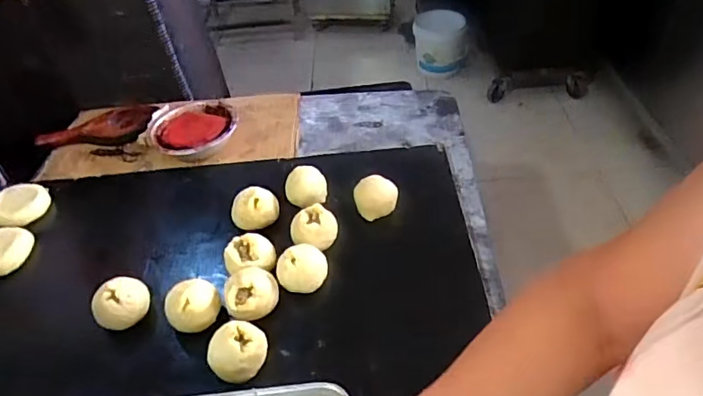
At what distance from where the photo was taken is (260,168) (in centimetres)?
101.4

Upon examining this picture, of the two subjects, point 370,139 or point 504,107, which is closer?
point 370,139

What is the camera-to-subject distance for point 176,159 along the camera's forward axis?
1028mm

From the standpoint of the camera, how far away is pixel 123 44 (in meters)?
1.146

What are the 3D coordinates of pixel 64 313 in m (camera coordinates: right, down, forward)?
(-0.481, 0.194, 0.855)

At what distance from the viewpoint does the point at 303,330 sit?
721 millimetres

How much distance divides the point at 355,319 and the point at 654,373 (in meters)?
0.517

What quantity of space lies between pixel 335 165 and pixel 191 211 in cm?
29.0

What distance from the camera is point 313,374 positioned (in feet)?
2.245

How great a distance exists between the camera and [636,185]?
2111mm

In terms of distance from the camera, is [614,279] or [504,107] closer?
[614,279]

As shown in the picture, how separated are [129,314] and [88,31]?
0.704 metres

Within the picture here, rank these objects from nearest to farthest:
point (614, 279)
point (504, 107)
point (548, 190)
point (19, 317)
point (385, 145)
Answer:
point (614, 279)
point (19, 317)
point (385, 145)
point (548, 190)
point (504, 107)

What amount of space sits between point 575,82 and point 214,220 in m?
2.136

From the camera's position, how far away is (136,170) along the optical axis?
1039 millimetres

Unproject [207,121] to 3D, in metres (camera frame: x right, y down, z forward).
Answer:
(-0.311, -0.165, 1.084)

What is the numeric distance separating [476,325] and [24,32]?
1.105 meters

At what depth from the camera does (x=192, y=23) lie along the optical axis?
136.7cm

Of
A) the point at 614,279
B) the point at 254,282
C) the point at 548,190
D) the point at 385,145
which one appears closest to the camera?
the point at 614,279

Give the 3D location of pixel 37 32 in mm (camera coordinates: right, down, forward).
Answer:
(-678, -358, 1101)

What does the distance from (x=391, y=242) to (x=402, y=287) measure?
0.292 feet

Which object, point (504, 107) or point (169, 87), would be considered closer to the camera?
point (169, 87)

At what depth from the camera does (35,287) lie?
86.6 centimetres
